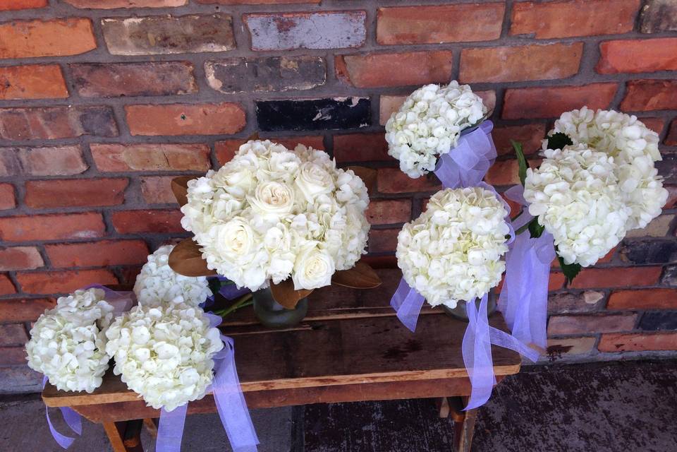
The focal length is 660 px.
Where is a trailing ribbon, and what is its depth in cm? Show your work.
Location: (527, 280)
Edge pixels: (520, 186), (528, 342)
Size in pixels = √((528 − 520)² + (342 − 186)²) = 156 px
Actual size ≈ 25.0 cm
Distance = focal length × actual size ÷ size in pixels = 660 × 25.0 ÷ 156 = 105.8 cm
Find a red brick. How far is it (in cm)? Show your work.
Location: (133, 78)
Edge pixels: (71, 78), (194, 78)
Size in pixels = 194 − 71 = 123 px
Actual size ≈ 20.2 cm
Distance = focal length × actual size ÷ size in pixels = 660 × 20.2 ÷ 123 = 108.4 cm
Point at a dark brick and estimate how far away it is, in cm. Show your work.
Location: (168, 34)
Edge pixels: (104, 36), (232, 33)
Size in pixels = √((232 − 104)² + (36 − 33)²) = 128 px
Actual size ≈ 20.5 cm
Distance = focal length × actual size ÷ size in pixels = 660 × 20.5 ÷ 128 = 105.7 cm
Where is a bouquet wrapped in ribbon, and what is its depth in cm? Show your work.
Location: (442, 134)
Edge pixels: (395, 111), (493, 161)
Size in pixels = √((493 − 395)² + (161 − 111)²) = 110 px
Actual size ≈ 16.3 cm
Distance = focal length × actual size ÷ size in pixels = 660 × 16.3 ÷ 110 = 97.8 cm
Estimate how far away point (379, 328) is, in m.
1.11
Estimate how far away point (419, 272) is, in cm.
93.4
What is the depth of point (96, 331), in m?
0.99
